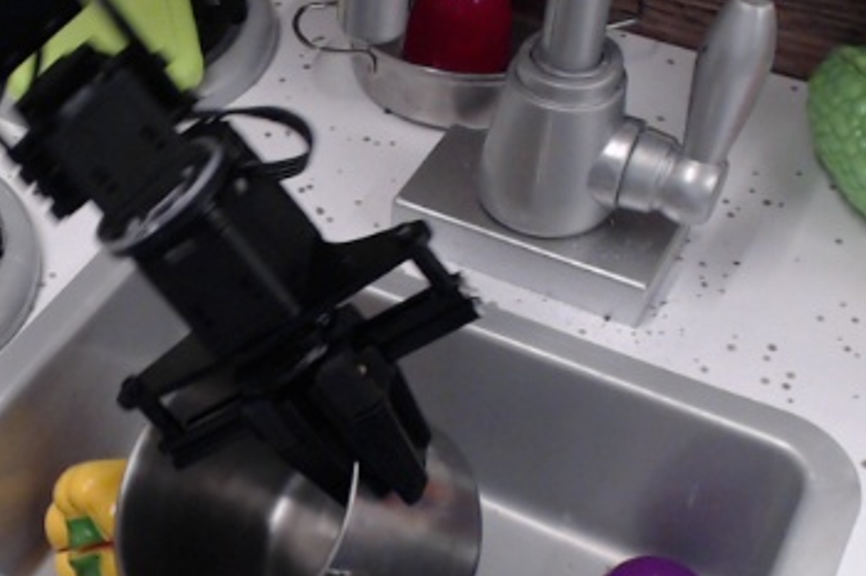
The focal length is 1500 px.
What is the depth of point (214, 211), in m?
0.37
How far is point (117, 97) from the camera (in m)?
0.36
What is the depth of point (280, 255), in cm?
39.4
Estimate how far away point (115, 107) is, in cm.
36.4
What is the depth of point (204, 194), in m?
0.37
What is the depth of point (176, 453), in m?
0.43
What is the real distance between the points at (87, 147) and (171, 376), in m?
0.07
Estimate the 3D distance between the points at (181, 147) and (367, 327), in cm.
7.1
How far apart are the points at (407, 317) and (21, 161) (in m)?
0.11
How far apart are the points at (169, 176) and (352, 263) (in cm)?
5.4
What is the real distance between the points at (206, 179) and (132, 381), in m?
0.08
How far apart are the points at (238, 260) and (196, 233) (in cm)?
1.3
